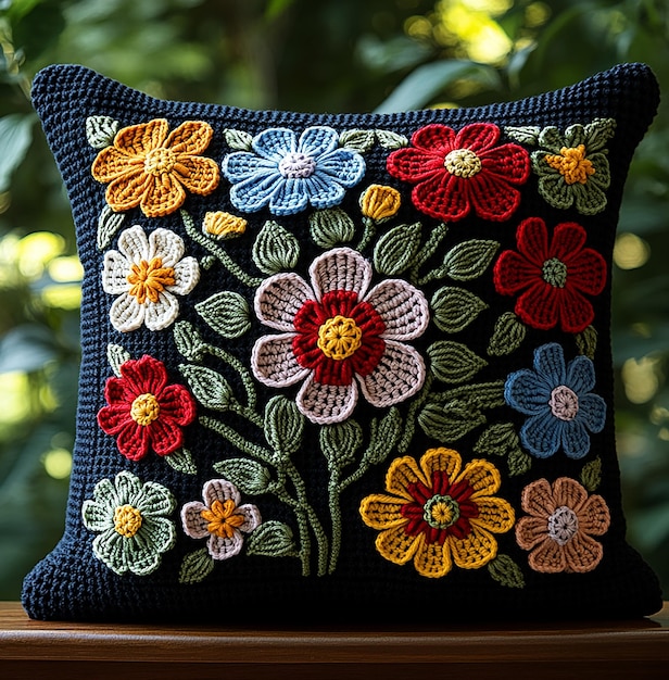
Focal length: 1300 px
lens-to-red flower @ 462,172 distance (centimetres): 95
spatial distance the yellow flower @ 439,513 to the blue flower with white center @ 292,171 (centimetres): 27
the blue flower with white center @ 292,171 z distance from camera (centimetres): 95
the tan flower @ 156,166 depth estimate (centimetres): 96
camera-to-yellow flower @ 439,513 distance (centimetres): 92
